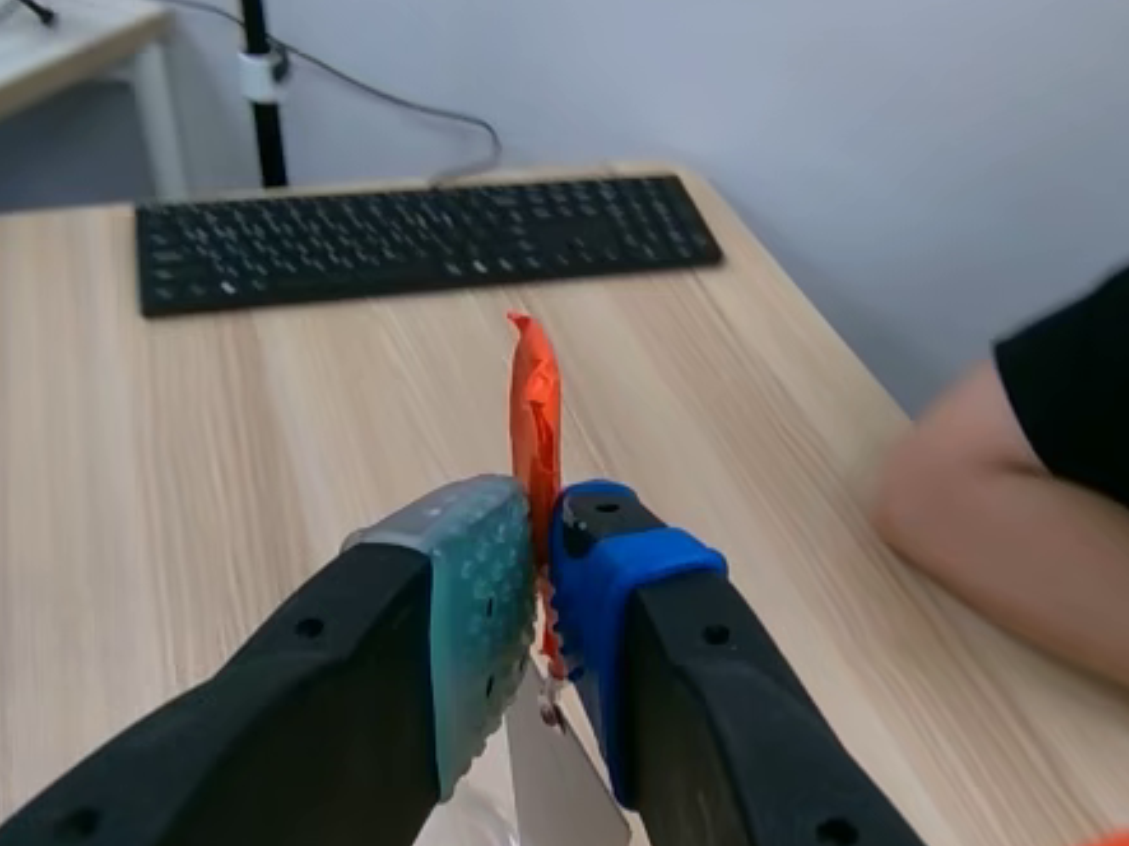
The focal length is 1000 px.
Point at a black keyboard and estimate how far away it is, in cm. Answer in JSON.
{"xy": [355, 245], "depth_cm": 70.9}
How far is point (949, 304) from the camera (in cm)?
88.9
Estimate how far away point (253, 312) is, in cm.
66.3
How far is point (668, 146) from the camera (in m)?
0.885
